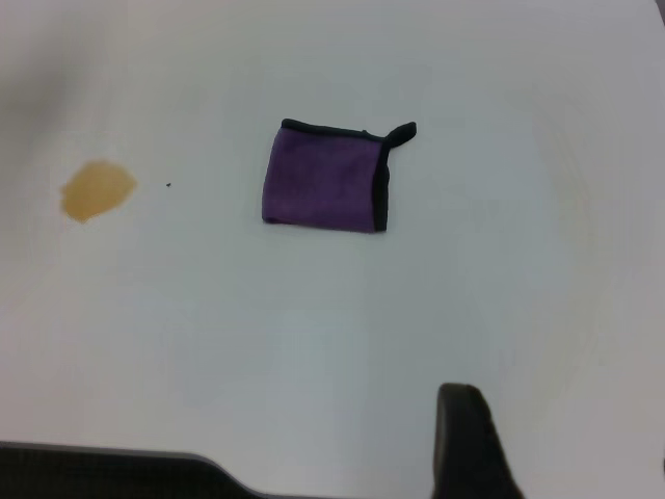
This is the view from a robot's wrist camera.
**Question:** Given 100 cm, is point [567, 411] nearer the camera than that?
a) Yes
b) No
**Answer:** a)

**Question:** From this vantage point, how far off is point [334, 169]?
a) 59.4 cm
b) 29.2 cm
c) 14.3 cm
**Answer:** a)

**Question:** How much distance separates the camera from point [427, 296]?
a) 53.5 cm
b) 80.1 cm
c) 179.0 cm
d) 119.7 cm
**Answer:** a)

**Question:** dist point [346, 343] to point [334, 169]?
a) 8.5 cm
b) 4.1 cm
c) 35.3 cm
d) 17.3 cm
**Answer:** d)

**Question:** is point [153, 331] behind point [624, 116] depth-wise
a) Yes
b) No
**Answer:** b)

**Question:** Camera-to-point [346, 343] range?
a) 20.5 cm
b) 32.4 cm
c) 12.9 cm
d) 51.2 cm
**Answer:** d)

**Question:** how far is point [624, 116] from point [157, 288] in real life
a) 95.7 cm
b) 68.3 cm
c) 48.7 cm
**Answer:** c)

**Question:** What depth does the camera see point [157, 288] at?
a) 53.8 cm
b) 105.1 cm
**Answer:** a)

